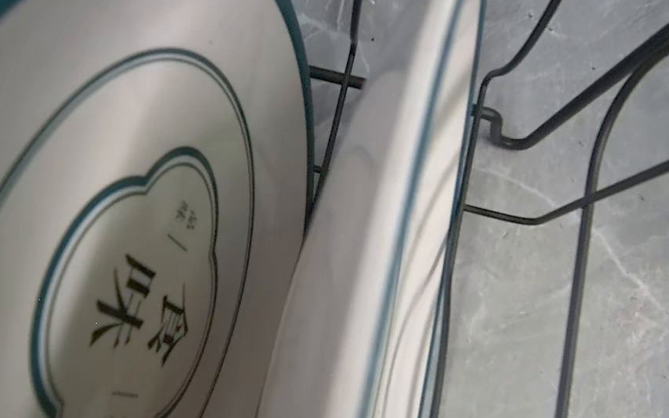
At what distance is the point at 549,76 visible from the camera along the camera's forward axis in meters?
0.24

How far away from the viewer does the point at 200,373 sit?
149 millimetres

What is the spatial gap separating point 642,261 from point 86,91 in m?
0.22

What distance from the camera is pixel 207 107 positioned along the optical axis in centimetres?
12.2

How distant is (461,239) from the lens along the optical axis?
0.726 ft

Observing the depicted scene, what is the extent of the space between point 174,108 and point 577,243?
17.6 centimetres

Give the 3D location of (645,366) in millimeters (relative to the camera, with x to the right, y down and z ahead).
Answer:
(118, 56, 213)

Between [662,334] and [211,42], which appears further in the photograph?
[662,334]

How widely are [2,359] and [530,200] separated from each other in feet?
0.65

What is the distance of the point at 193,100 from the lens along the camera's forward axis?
0.12 metres

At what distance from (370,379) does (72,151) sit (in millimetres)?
60

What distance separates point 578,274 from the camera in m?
0.22

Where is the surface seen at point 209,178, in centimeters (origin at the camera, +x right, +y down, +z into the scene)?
(-3.3, -0.7, 13.3)

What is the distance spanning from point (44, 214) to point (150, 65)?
33mm

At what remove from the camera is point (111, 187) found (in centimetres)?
10.0

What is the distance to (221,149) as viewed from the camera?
13.5 cm

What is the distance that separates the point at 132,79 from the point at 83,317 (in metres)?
0.04

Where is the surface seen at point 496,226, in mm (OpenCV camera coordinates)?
(66, 6, 223)

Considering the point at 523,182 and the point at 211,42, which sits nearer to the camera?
the point at 211,42

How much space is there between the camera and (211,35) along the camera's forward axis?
11.3 cm
